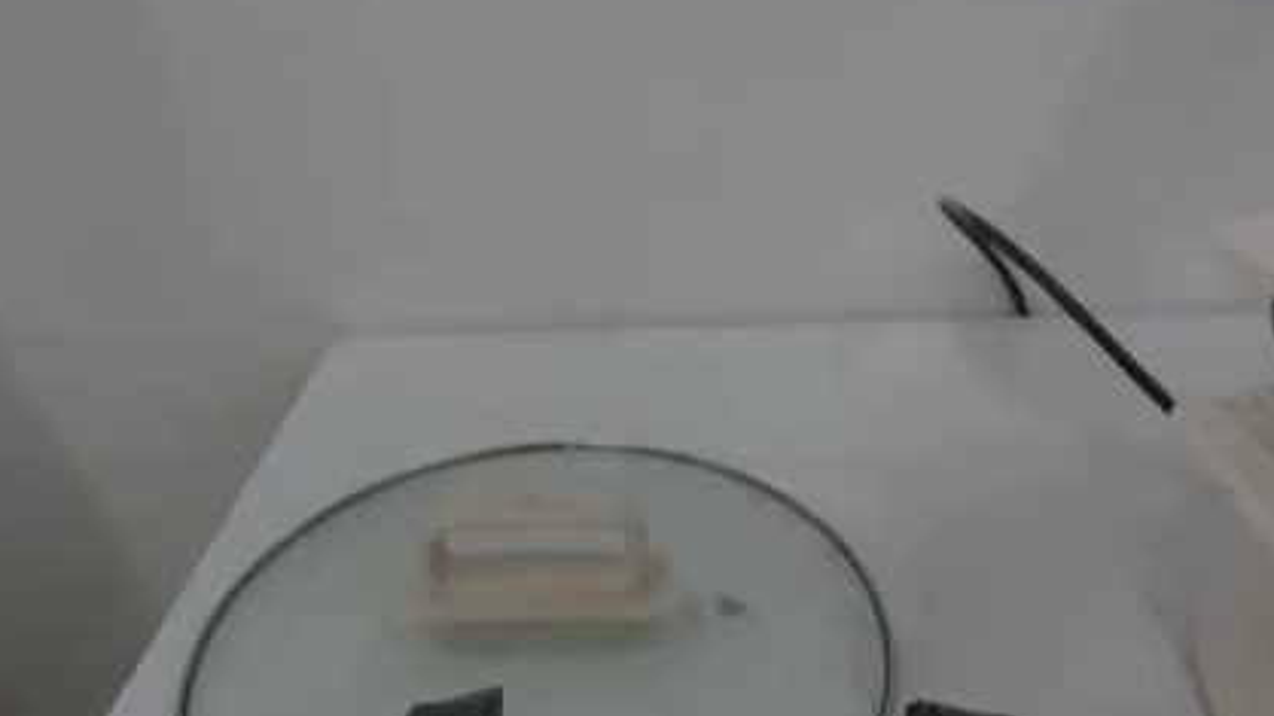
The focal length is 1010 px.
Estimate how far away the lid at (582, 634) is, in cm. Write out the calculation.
True span ≈ 27.8 cm
Edges: (187, 683), (877, 599)
Apparent span = √((877 − 187)² + (683 − 599)²) = 695 px
Distance from the camera = focal length × true span / apparent span = 1010 × 27.8 / 695 = 40.4 cm
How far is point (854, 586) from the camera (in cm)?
43.0
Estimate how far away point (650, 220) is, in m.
0.608
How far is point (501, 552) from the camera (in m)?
0.380
